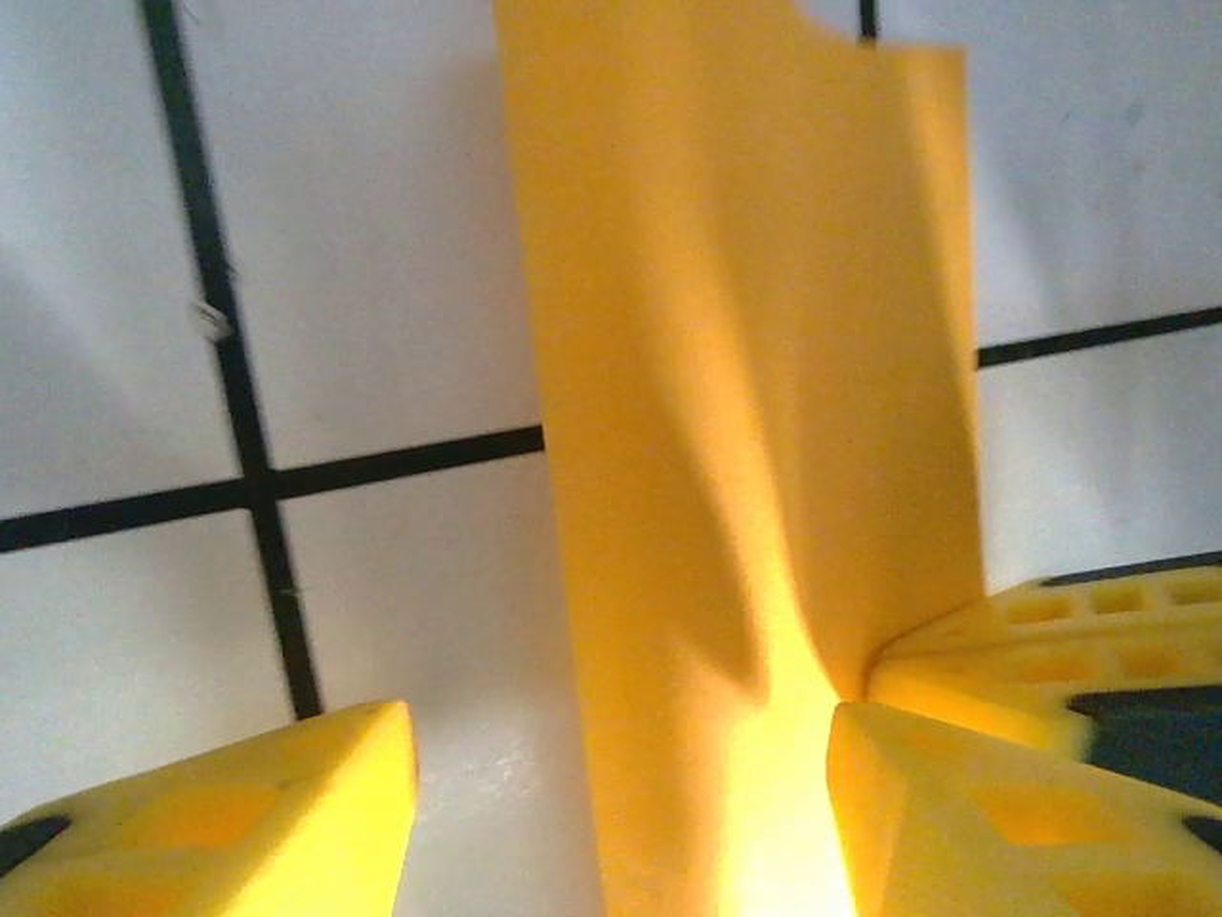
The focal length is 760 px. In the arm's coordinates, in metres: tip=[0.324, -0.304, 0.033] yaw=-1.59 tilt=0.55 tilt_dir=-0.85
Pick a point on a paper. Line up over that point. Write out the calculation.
Paper: at (745, 287)
Going straight down, the gripper lands at: (559, 679)
Error right in the image ≈ 0.030 m
Error up in the image ≈ 0.059 m
Image right, in the arm's axes = (cos(yaw), sin(yaw)) = (cos(-1.59), sin(-1.59)) = (-0.019, -1.000)
Image up, in the arm's axes = (-sin(yaw), cos(yaw)) = (1.000, -0.019)
Move = error right × image right + error up × image up = 0.030 × (-0.019, -1.000) + 0.059 × (1.000, -0.019) = (0.058, -0.031) m
Target = tip + move = (0.324, -0.304) + (0.058, -0.031) = (0.382, -0.335) m
Distance to move = √(0.058² + (-0.031)²) = 0.066 m
Lined up already (within 0.02 m)? 0.066 ≥ 0.02, so no
